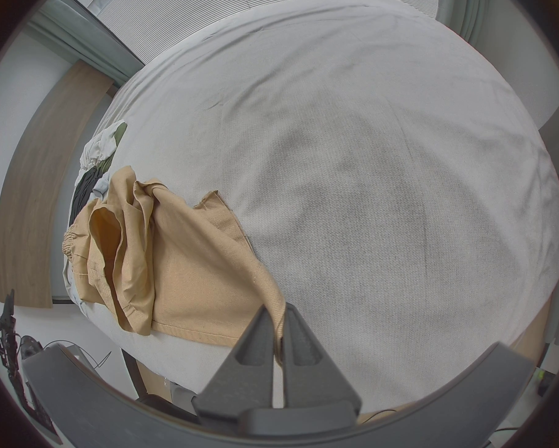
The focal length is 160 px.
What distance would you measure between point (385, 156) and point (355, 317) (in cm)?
15.5

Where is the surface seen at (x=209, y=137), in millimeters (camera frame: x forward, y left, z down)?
(202, 102, -125)

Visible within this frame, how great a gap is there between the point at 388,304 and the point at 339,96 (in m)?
0.235

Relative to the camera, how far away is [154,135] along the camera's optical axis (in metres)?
0.254

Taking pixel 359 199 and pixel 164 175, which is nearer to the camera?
pixel 359 199

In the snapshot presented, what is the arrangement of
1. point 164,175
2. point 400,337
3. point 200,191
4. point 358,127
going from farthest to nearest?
point 164,175 → point 200,191 → point 358,127 → point 400,337

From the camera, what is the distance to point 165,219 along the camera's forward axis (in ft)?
0.525

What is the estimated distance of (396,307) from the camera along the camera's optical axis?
11.5cm

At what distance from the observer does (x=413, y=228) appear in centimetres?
12.0

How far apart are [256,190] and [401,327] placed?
0.199 m

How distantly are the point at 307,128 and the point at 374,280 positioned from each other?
0.168 metres

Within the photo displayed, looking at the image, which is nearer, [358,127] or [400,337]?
[400,337]

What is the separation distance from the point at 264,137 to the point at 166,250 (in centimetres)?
18.6

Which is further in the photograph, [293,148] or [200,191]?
[200,191]

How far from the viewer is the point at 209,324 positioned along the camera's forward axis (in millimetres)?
148

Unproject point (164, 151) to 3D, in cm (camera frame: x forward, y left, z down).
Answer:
(23.1, 20.7, -12.9)

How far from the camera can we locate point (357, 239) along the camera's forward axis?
0.434 ft

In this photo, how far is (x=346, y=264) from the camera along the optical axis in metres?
0.132

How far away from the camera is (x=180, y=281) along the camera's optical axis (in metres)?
0.165

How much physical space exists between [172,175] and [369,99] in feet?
0.973

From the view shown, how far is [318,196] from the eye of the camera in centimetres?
14.6

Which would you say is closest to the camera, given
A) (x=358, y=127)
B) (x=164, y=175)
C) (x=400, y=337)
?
(x=400, y=337)

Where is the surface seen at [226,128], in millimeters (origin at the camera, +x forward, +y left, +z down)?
(196, 75, -133)
